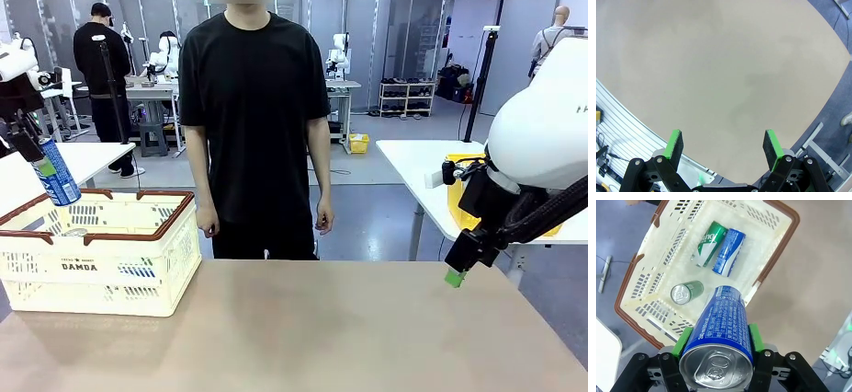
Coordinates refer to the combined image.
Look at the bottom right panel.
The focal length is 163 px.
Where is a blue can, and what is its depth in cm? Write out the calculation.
Pixel: (729, 251)
Opposite edges: (719, 274), (737, 230)
Size in the image = sqrt((737 - 719)^2 + (274 - 230)^2) = 48 px
Real size: about 12.6 cm
Distance from the camera = focal length * real size / size in the image = 163 * 12.6 / 48 = 42.8 cm
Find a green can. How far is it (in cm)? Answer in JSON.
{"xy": [709, 243], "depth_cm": 43.0}
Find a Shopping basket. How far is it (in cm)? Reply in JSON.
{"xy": [776, 219], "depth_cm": 30.5}
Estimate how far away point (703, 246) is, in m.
0.434
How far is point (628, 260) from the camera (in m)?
1.596
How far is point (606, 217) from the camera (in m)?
1.594
